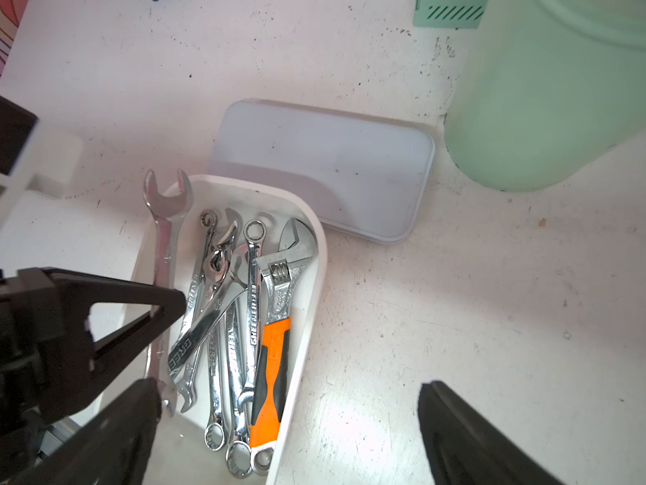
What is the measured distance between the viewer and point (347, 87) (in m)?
0.282

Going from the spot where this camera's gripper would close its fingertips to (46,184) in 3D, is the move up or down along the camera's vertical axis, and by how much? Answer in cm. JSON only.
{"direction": "up", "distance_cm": 7.8}

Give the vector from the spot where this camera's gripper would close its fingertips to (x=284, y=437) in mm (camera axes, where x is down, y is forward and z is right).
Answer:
(76, 92, -19)

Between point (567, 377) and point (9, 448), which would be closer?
point (9, 448)

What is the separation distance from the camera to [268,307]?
10.06 inches

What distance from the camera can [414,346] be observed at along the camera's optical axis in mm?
236

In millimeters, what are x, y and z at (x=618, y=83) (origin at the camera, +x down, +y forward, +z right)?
(-60, 123, 119)

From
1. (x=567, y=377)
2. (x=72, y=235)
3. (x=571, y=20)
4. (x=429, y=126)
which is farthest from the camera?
(x=72, y=235)

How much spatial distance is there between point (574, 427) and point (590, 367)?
0.133ft

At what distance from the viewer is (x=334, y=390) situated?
24.2 cm

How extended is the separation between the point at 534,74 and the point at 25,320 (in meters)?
0.247

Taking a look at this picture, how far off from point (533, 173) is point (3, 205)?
308 millimetres

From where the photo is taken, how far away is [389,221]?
0.230m

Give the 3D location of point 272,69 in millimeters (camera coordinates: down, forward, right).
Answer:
(-184, 305, -59)

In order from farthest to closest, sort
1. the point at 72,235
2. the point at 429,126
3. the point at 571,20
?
the point at 72,235, the point at 429,126, the point at 571,20

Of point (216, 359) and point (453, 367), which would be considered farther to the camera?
point (216, 359)

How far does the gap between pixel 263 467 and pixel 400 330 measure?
0.550 ft

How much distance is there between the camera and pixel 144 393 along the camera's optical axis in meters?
0.081

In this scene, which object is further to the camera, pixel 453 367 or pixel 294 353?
pixel 294 353

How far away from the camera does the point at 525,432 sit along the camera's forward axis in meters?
0.214

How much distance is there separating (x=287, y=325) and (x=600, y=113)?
234 millimetres

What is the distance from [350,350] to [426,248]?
0.107 metres

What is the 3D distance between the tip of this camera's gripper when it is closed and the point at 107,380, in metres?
0.115

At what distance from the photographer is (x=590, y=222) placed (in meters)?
0.226

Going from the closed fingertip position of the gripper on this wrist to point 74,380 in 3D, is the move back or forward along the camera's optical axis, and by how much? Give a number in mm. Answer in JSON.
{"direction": "forward", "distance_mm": 22}

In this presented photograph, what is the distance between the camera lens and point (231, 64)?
31.8cm

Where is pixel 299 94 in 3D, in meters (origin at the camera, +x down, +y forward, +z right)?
(-0.150, 0.293, -0.027)
